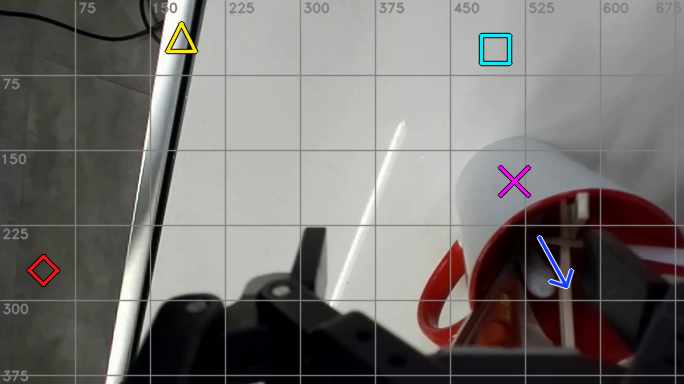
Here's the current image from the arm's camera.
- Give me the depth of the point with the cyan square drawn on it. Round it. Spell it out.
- Twenty-six centimetres.
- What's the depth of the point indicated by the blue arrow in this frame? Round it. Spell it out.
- Twenty-one centimetres.
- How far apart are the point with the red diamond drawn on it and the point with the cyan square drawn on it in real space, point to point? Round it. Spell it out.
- One hundred sixty-eight centimetres.
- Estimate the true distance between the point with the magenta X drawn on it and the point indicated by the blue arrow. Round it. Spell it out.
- Six centimetres.
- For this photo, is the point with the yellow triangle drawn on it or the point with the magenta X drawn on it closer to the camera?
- The point with the magenta X drawn on it.
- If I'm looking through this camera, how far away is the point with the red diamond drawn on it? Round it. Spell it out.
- One hundred fifty-four centimetres.
